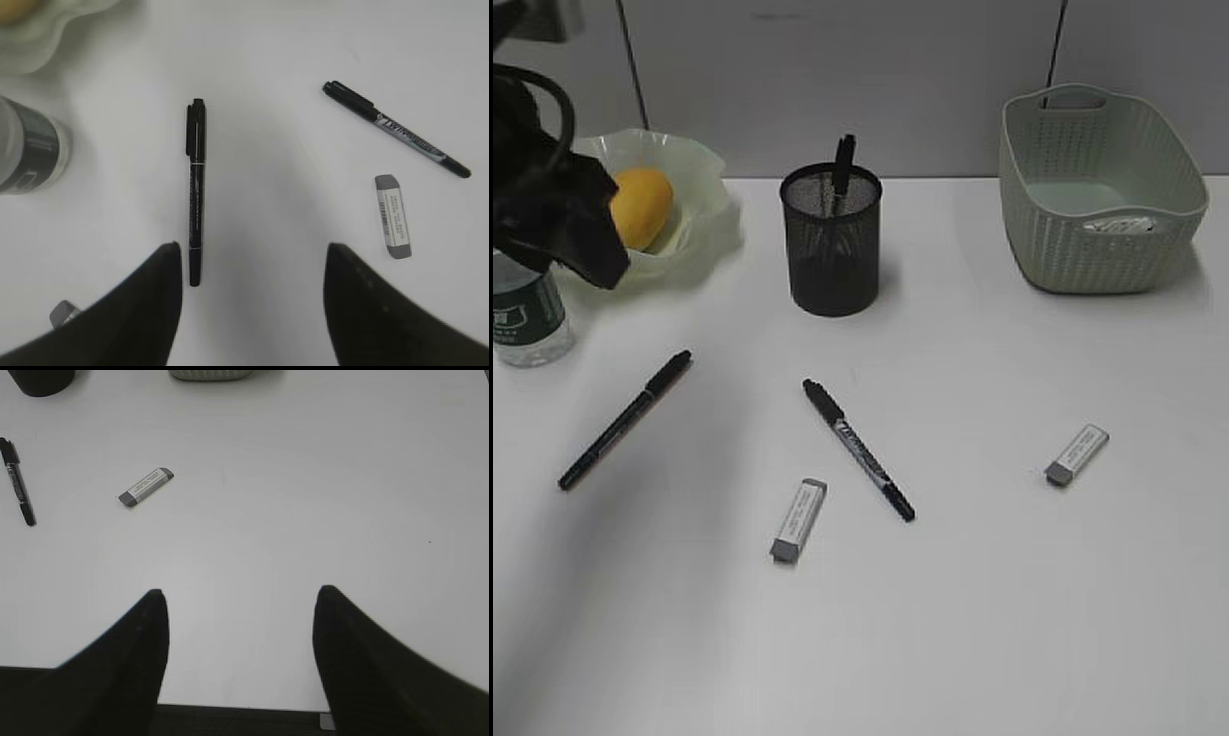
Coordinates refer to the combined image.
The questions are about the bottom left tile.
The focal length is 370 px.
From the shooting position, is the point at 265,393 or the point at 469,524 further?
the point at 265,393

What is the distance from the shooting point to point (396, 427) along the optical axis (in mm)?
443

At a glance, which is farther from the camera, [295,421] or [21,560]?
[295,421]

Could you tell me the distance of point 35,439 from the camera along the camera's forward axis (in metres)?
0.464

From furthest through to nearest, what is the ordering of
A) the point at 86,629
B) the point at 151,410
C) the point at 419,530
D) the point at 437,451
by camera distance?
1. the point at 151,410
2. the point at 437,451
3. the point at 419,530
4. the point at 86,629

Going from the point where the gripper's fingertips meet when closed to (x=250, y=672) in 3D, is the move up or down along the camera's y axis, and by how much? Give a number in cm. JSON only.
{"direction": "down", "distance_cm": 8.9}

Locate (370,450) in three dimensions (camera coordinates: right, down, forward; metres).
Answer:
(0.141, -0.102, 0.429)

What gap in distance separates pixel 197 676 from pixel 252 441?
26.8cm

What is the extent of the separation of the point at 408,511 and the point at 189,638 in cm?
25.2

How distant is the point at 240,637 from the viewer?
1.106 ft

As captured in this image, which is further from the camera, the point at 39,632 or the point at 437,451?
the point at 437,451

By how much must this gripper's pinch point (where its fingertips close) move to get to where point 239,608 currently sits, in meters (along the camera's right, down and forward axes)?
(-0.005, 0.040, 0.229)

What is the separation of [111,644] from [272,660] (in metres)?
0.261

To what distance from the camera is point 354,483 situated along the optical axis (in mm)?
408

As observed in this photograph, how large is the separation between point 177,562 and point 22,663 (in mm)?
163

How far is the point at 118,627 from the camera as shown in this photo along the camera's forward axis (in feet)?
0.304

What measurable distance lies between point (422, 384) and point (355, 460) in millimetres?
150

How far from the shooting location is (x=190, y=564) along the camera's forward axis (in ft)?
1.225

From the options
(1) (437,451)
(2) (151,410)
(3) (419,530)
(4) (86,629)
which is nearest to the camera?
(4) (86,629)

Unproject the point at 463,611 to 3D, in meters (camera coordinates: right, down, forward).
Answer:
(0.195, 0.065, 0.338)

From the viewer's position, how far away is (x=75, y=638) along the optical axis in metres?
0.346

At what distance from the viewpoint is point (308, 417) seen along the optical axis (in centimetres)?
45.7

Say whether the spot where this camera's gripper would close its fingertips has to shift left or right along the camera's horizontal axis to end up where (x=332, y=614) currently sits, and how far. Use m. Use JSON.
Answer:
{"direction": "right", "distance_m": 0.024}

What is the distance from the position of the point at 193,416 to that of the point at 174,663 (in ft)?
0.972

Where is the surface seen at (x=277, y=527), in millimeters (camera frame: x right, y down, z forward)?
(32, -12, 388)

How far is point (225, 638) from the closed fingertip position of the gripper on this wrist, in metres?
0.226

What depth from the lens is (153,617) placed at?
0.101 meters
